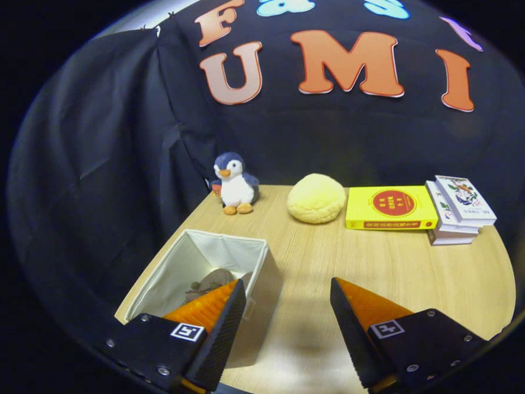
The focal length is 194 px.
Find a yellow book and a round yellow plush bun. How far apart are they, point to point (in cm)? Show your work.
Yellow book: pixel (388, 208), depth: about 49.4 cm
Round yellow plush bun: pixel (316, 197), depth: about 51.5 cm
Offset in the image plane: about 21.0 cm
Depth offset = 51.5 - 49.4 = 2.1 cm
Total distance = sqrt(offset in the image plane^2 + depth offset^2) = sqrt(21.0^2 + 2.1^2) = 21.1 cm
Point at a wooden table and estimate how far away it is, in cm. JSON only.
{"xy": [413, 267], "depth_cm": 37.6}
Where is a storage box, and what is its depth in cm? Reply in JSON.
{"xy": [259, 261], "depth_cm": 28.0}
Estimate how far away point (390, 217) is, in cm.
46.5
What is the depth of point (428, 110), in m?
0.44
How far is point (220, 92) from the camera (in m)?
0.67
